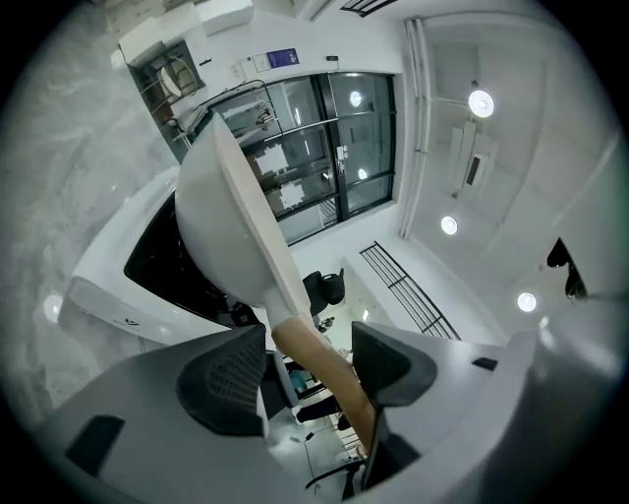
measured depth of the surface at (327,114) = 224.5 centimetres.
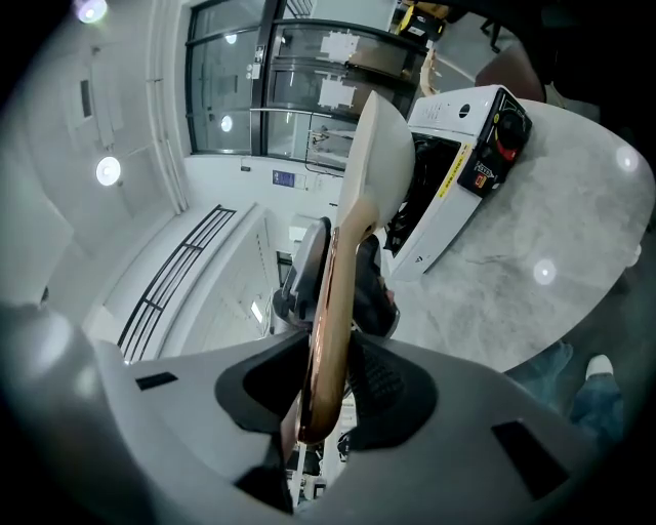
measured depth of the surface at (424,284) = 28.8 centimetres.
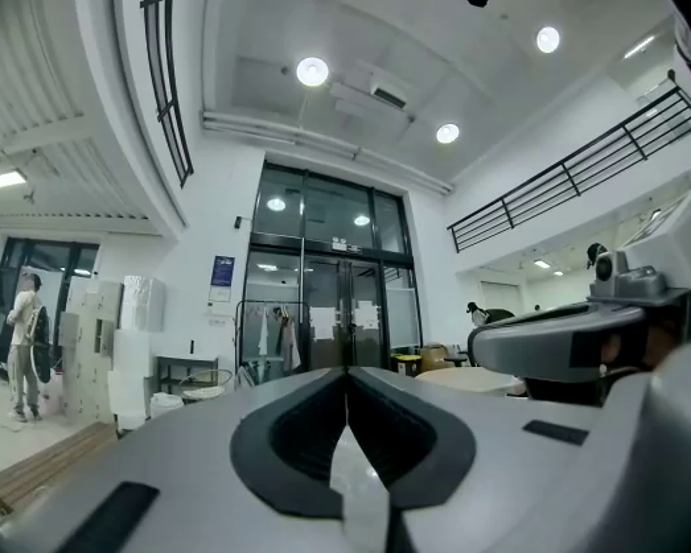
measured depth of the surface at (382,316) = 395.7 centimetres.
